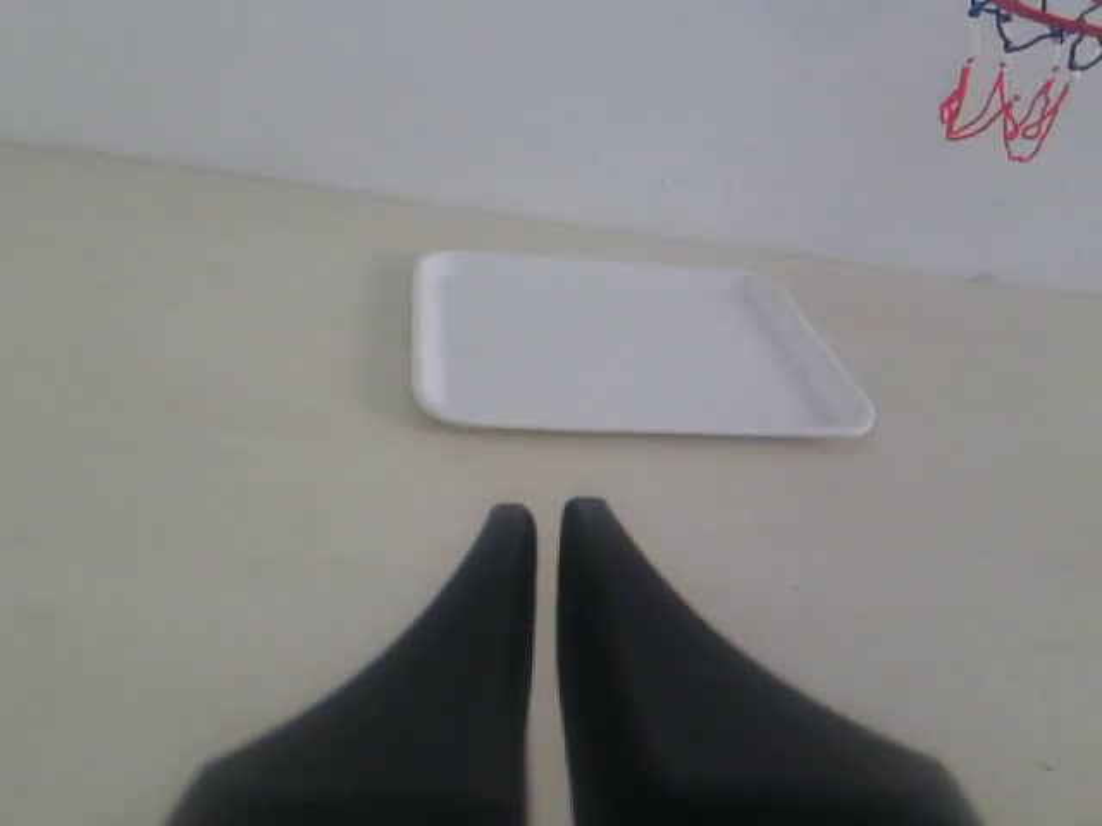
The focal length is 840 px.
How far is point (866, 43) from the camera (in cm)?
57.8
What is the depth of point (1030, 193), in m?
0.64
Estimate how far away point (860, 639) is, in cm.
35.4
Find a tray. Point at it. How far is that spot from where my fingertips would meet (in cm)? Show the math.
Where the fingertips would meet: at (559, 600), depth ≈ 12.0 cm
Tray: at (622, 346), depth ≈ 52.5 cm
Forward = object depth − fingertip depth = 52.5 − 12.0 = 40.5 cm
Right of the fingertips ≈ 4.5 cm
Down from the fingertips ≈ -4.9 cm
Straight-line distance = √(forward² + right² + down²) = √(40.5² + 4.5² + (-4.9)²) = 41.0 cm
